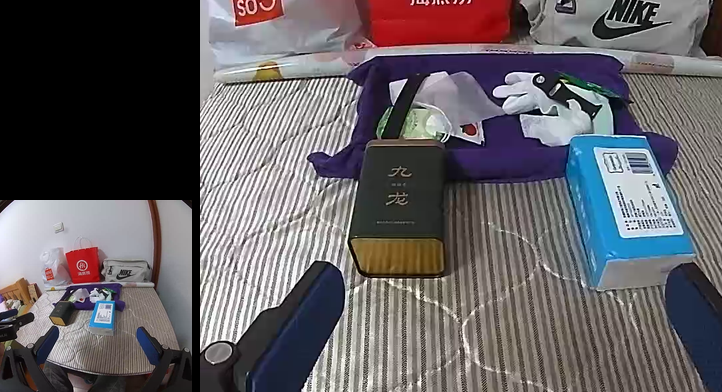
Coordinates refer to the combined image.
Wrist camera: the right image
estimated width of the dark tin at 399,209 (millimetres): 80
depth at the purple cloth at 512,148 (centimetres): 44.1
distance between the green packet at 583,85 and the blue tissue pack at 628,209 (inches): 8.3
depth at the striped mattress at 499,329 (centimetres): 32.9
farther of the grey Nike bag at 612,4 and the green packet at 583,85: grey Nike bag
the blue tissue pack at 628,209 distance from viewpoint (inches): 14.2
